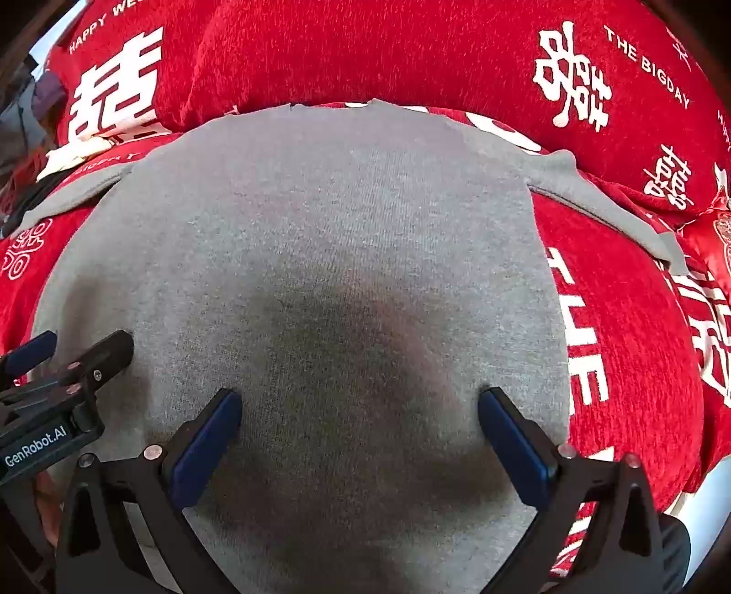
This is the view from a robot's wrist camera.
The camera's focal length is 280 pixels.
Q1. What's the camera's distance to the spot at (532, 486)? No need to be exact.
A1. Approximately 0.06 metres

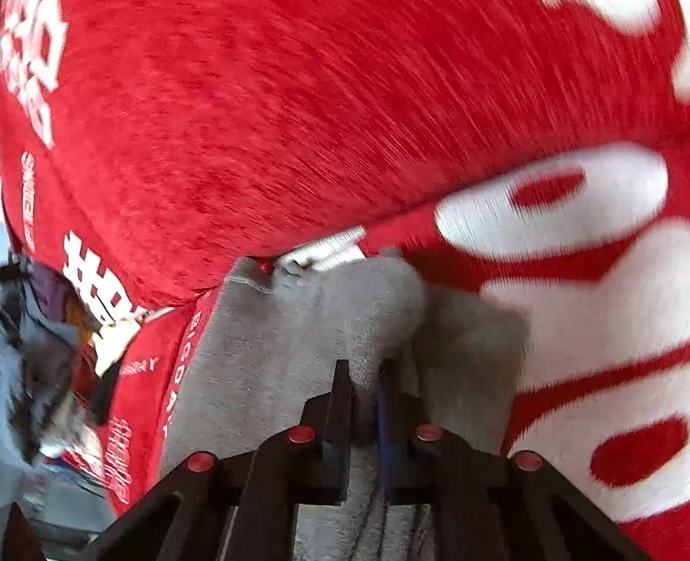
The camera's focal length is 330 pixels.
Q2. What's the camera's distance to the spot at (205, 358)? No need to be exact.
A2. Approximately 0.22 metres

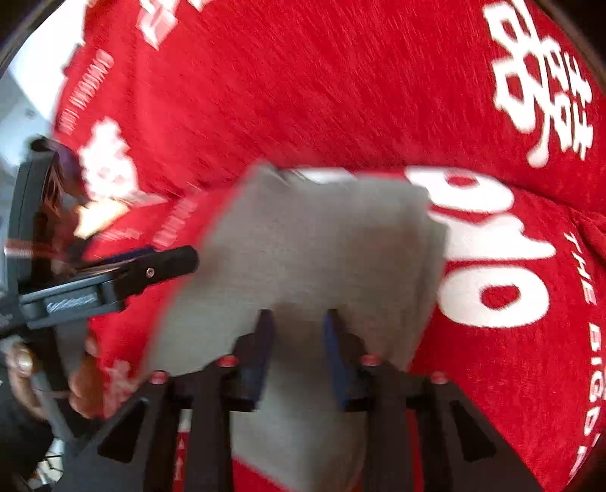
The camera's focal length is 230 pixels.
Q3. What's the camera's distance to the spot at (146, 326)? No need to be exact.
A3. Approximately 0.26 metres

